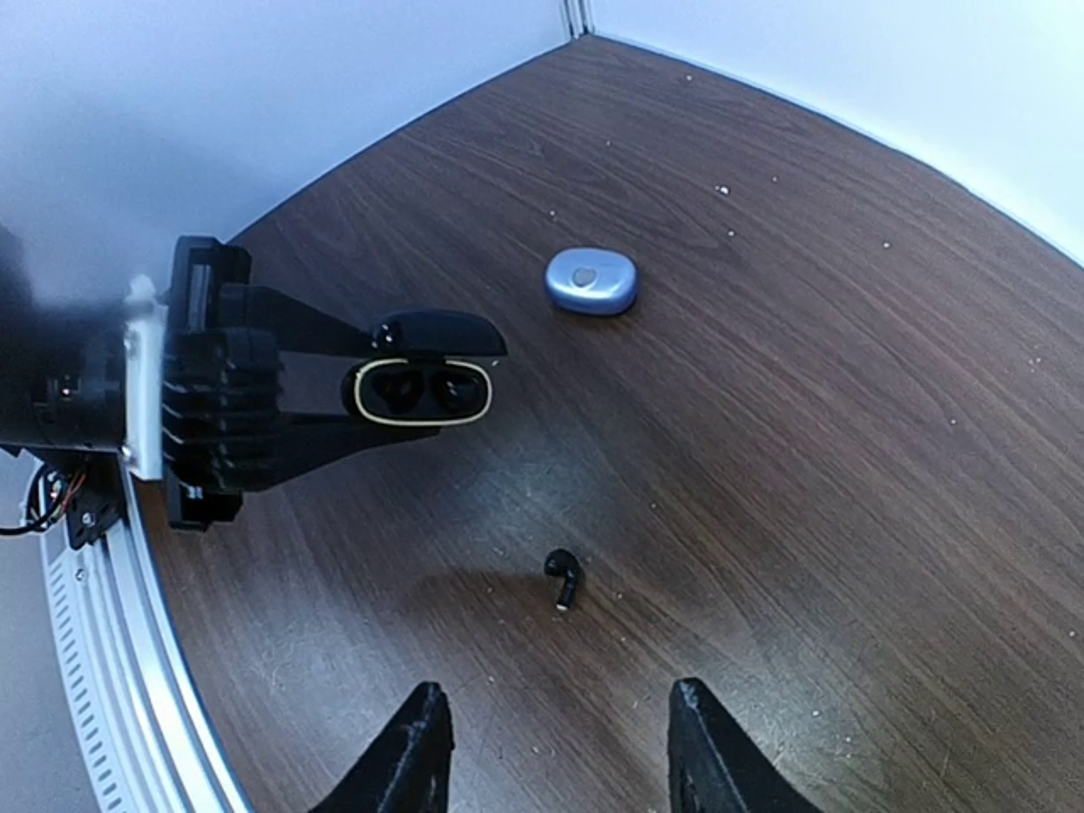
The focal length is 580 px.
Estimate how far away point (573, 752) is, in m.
0.24
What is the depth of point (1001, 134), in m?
0.35
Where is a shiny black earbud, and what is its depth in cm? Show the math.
Pixel: (563, 563)
Opposite edges: (555, 549), (573, 599)
Apparent size = sqrt((573 - 555)^2 + (599 - 549)^2) = 53 px
Actual size ≈ 2.8 cm
Distance from the camera = focal length * actual size / apparent size = 580 * 2.8 / 53 = 30.6 cm
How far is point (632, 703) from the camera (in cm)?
24.8
